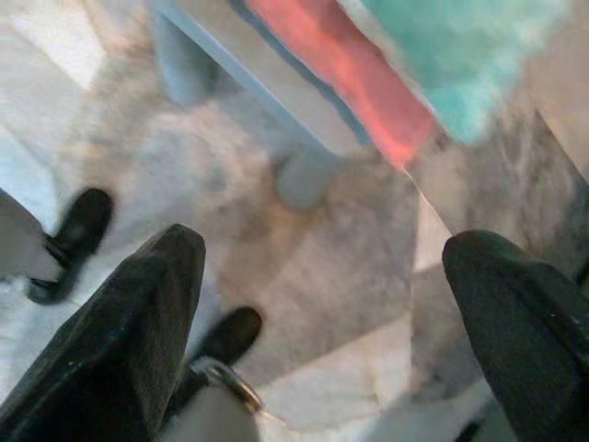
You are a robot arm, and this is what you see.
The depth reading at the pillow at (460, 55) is 8.8 inches.
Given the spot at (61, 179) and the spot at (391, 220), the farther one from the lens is the spot at (391, 220).
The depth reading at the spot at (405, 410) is 26.8 inches.
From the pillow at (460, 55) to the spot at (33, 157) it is 25.3 inches.
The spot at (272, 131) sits 26.1 inches from the camera.
